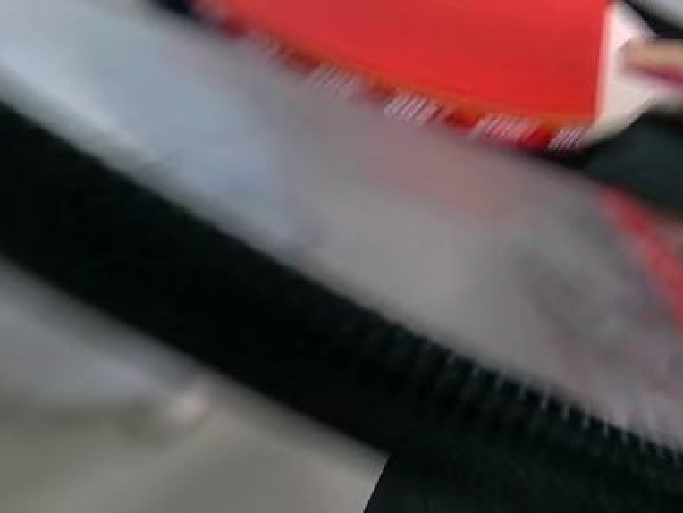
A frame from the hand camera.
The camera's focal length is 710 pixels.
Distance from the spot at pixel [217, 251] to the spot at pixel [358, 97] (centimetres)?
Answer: 10.8 centimetres.
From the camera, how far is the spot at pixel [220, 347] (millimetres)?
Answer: 77 millimetres.
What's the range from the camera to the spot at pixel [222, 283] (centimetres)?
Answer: 7.5 centimetres.
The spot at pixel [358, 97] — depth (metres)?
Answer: 0.175 metres.
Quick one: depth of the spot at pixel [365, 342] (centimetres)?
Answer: 7.4 centimetres.
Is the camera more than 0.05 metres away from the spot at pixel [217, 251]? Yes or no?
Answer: Yes.
